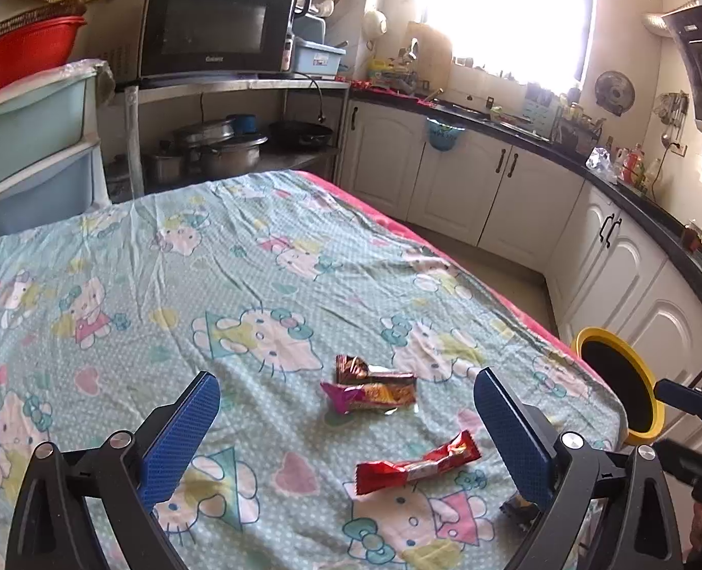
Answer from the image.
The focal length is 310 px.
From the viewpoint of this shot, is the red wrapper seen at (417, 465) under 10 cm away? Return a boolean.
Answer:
False
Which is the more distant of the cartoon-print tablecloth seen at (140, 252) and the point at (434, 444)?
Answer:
cartoon-print tablecloth seen at (140, 252)
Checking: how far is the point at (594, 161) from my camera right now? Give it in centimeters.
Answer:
112.7
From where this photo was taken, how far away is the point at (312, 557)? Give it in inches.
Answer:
5.9
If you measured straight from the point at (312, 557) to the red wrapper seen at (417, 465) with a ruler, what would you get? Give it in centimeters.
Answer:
10.2
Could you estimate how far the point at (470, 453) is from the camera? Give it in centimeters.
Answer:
22.3
